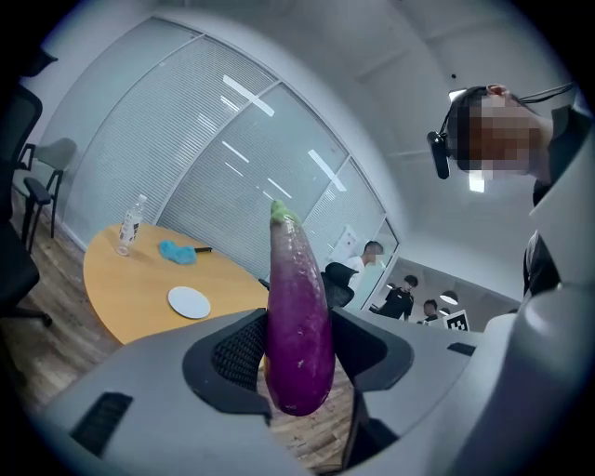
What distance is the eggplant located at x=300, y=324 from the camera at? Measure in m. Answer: 0.08 metres
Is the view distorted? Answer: Yes, by a wide fisheye lens.
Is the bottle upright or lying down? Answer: Upright.
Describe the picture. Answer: A gripper holds a purple eggplant in an office with a wooden table, glass partitions and several people in the background.
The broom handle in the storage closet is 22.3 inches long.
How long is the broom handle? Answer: The broom handle is 22.3 inches long.
